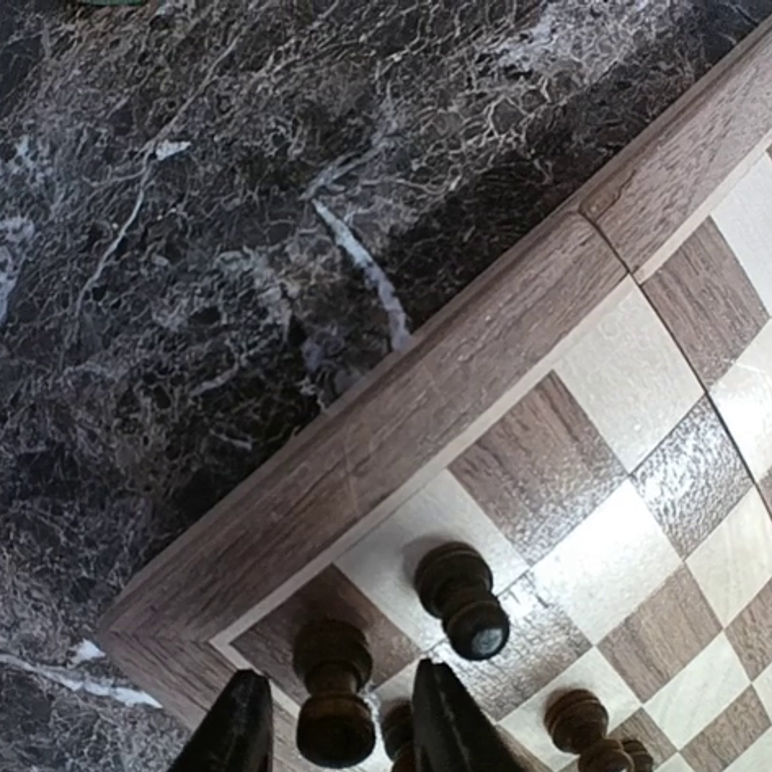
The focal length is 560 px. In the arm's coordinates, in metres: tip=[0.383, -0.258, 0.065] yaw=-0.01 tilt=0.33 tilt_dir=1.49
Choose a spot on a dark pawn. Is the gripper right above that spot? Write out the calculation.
Dark pawn: pixel (454, 578)
Where the gripper would land: (344, 690)
Error right in the image ≈ 0.022 m
Error up in the image ≈ 0.017 m
Image right, in the arm's axes = (cos(yaw), sin(yaw)) = (cos(-0.01), sin(-0.01)) = (1.000, -0.010)
Image up, in the arm's axes = (-sin(yaw), cos(yaw)) = (0.010, 1.000)
Move = error right * image right + error up * image up = 0.022 * (1.000, -0.010) + 0.017 * (0.010, 1.000) = (0.022, 0.017) m
Goal = tip + move = (0.383, -0.258) + (0.022, 0.017) = (0.405, -0.241) m
Distance to move = sqrt(0.022^2 + 0.017^2) = 0.028 m
Lined up (within 0.02 m)? 0.028 >= 0.02, so no
